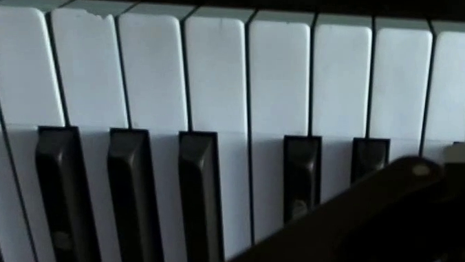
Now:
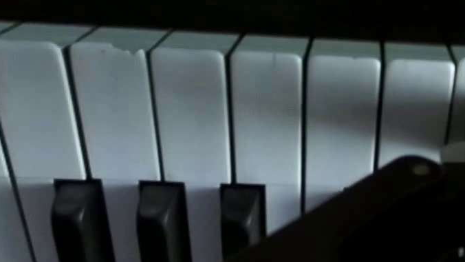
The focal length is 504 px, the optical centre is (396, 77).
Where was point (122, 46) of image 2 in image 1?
[95, 12]
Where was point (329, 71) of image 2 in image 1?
[269, 34]
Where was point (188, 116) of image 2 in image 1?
[150, 72]
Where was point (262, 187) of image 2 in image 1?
[214, 134]
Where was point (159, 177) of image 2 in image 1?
[127, 125]
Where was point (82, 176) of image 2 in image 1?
[61, 123]
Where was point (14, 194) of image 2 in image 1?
[4, 138]
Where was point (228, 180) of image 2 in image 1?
[185, 128]
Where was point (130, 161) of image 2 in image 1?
[102, 112]
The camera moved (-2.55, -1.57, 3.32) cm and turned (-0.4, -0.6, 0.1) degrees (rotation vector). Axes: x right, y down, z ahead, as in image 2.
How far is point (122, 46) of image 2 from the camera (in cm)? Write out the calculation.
In image 1: (95, 12)
Lens distortion: small
With the camera's turn undone = (95, 12) rotated by (0.4, 0.6, -0.1) degrees = (102, 9)
Disparity in y = 9 - 46 = -37 px
Pixels from centre = 9 - 77 = -68 px
Depth = (focal length * move down - pixels from centre * move ahead) / disparity = (504 * (-1.57) - (-68) * 3.32) / (-37) = (-791.28 - (-225.76)) / (-37) = -565.52 / (-37) = 15.3 cm
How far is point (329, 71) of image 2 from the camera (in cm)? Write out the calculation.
In image 1: (269, 34)
Lens distortion: small
With the camera's turn undone = (269, 34) rotated by (0.4, 0.6, -0.1) degrees = (274, 31)
Disparity in x = 274 - 329 = -55 px
Pixels from centre = 274 - 396 = -122 px
Depth = (focal length * move right - pixels from centre * move ahead) / disparity = (504 * (-2.55) - (-122) * 3.32) / (-55) = (-1285.2 - (-405.04)) / (-55) = -880.16 / (-55) = 16.0 cm
